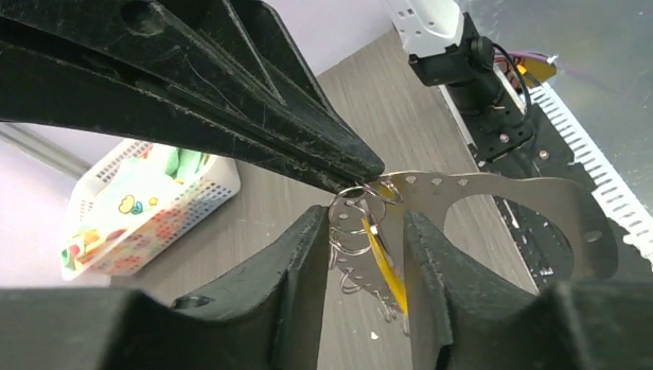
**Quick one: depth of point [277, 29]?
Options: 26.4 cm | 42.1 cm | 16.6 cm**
16.6 cm

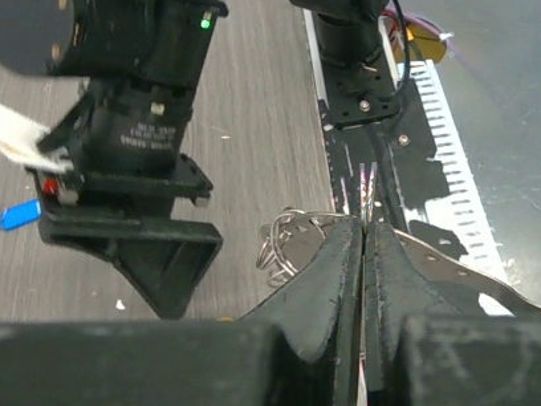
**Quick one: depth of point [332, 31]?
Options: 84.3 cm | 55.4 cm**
55.4 cm

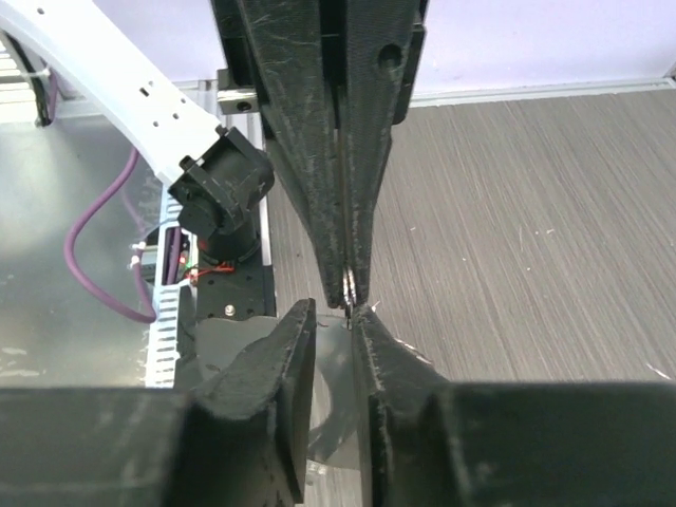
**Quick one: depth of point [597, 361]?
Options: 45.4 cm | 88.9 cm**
45.4 cm

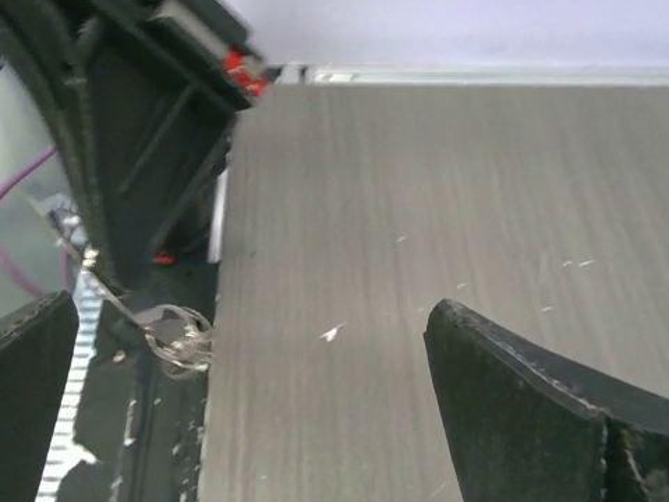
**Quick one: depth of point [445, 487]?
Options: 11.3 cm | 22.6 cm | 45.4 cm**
45.4 cm

